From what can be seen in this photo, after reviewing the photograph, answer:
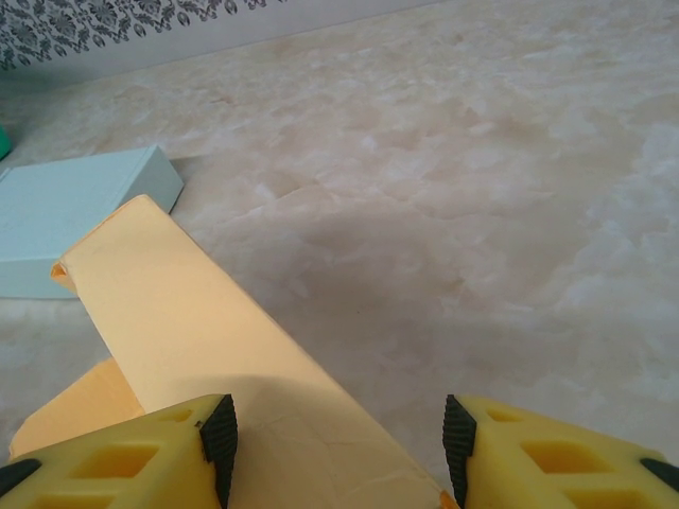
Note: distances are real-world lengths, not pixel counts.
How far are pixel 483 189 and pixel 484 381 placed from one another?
12.1cm

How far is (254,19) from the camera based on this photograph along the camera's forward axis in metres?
0.454

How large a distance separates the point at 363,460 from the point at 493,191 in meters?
0.203

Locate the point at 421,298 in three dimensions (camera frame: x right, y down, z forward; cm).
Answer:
(4.3, 2.1, 21.8)

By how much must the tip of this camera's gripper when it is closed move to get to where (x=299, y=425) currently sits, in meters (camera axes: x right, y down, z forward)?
(-0.010, 0.002, 0.000)

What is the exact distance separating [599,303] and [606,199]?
6.7 cm

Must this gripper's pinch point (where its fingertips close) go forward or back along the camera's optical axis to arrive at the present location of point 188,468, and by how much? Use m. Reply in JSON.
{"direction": "back", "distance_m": 0.026}

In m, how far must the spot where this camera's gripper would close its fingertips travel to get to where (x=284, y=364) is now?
0.020

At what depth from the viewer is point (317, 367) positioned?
102mm

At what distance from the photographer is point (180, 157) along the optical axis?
0.366m

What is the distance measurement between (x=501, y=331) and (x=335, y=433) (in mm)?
131

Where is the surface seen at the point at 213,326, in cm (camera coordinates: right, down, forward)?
(-3.5, 1.8, 11.4)

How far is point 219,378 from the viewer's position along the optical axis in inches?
4.11

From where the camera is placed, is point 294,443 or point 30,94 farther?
point 30,94

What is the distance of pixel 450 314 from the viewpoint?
0.209m

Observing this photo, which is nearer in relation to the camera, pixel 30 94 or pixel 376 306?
pixel 376 306

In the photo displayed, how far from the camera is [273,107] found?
37.6 centimetres

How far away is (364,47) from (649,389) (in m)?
0.362

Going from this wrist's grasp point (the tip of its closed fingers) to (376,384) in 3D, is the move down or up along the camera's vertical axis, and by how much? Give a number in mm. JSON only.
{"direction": "down", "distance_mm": 24}

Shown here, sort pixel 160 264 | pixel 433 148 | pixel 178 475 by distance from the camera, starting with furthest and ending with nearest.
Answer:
pixel 433 148 > pixel 160 264 > pixel 178 475

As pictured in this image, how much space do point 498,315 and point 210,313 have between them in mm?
142

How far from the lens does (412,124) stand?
309mm

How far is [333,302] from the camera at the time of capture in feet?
0.759

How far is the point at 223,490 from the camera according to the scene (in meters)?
0.086

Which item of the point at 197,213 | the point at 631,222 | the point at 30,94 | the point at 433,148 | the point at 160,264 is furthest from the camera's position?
the point at 30,94

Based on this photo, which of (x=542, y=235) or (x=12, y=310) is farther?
(x=12, y=310)

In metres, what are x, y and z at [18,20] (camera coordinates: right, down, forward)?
(-0.379, -0.281, 0.489)
